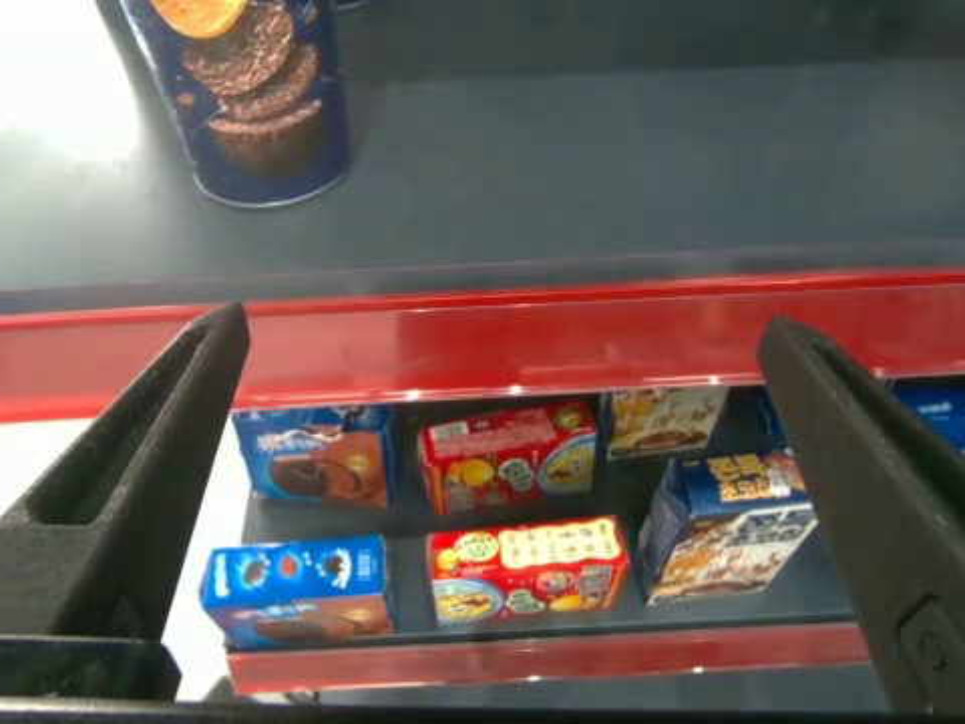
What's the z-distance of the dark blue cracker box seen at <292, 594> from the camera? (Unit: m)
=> That's 0.470 meters.
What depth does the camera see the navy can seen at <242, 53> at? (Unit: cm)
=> Close to 21.1 centimeters.
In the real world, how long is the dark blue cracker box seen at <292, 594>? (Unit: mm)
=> I'd put the dark blue cracker box seen at <292, 594> at 133 millimeters.
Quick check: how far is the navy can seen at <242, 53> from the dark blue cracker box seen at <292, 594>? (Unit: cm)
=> Looks like 37.2 centimeters.
